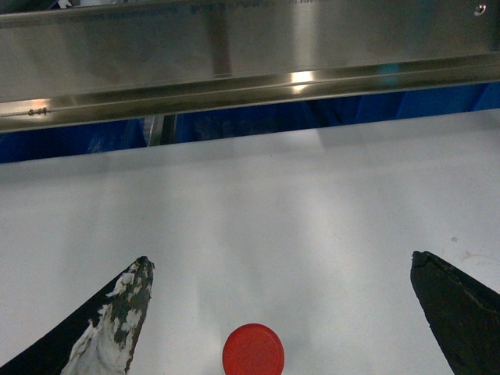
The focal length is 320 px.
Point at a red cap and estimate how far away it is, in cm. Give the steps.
Location: (254, 351)
Endpoints: (223, 349), (283, 349)
Apparent span = 283 - 223 = 60 px
Real span ≈ 3.6 cm
Depth = focal length * real span / apparent span = 320 * 3.6 / 60 = 19.2 cm
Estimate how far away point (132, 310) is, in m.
0.09
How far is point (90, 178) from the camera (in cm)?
36.3
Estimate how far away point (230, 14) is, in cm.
24.1
